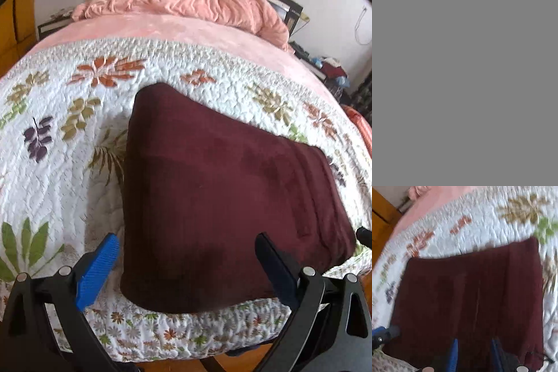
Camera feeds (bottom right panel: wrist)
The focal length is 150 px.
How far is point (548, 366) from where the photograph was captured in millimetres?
146

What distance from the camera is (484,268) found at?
0.22 metres

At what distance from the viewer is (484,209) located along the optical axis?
1.372 ft

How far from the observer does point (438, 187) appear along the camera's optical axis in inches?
39.96

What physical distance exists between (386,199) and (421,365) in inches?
104.14

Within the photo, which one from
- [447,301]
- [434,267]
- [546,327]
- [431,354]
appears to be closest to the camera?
[546,327]

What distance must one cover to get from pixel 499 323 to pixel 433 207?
28.77 inches

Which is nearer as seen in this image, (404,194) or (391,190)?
(404,194)

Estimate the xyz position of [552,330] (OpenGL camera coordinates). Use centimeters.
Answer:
(11.5, -6.4, -16.9)

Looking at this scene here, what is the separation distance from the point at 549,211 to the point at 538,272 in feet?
0.66

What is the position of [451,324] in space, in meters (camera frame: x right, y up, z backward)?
(-0.020, -0.064, -0.210)

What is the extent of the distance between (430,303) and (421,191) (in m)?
1.28

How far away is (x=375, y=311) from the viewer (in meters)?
0.50

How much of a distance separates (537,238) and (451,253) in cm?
20.8

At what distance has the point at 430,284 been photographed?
0.905ft

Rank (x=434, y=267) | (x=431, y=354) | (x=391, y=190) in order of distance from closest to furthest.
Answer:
(x=431, y=354) < (x=434, y=267) < (x=391, y=190)

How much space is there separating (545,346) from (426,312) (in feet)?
0.63

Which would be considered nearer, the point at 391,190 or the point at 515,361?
the point at 515,361

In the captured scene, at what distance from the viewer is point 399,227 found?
0.96 meters

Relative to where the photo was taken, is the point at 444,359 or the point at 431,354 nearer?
the point at 444,359

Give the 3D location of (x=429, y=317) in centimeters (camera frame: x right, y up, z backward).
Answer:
(-5.9, -6.1, -23.8)

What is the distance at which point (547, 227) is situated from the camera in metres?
0.27

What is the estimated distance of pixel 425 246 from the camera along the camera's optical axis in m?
0.50
